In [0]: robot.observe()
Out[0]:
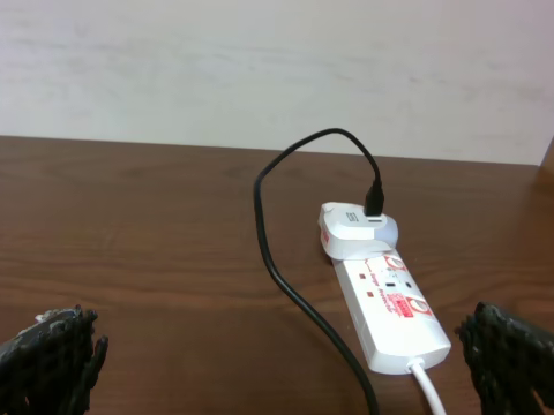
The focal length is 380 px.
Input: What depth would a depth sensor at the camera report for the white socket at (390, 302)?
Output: 31cm
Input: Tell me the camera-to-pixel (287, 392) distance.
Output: 26cm
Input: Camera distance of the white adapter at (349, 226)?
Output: 35cm
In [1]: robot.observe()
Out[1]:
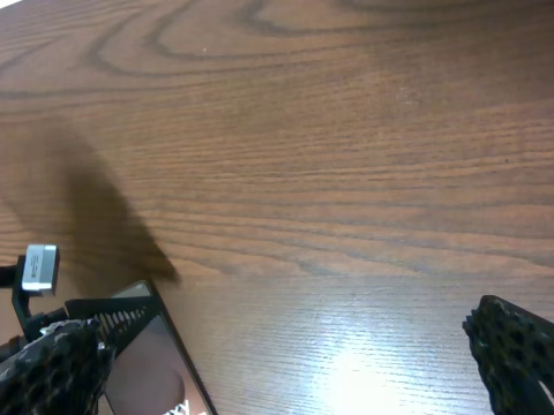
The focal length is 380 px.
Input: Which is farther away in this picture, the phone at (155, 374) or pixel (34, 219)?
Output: pixel (34, 219)
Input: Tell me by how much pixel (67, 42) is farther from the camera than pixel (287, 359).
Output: 10cm
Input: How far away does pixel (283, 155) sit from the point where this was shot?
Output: 35cm
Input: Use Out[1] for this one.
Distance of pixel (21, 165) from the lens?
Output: 47cm
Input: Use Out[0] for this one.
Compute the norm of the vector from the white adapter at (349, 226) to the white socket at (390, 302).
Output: 8cm
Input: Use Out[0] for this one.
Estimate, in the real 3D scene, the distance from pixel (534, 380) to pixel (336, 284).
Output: 29cm
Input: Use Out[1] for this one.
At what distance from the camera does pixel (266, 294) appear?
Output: 35cm
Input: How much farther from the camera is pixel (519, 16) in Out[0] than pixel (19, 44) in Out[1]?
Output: 8cm
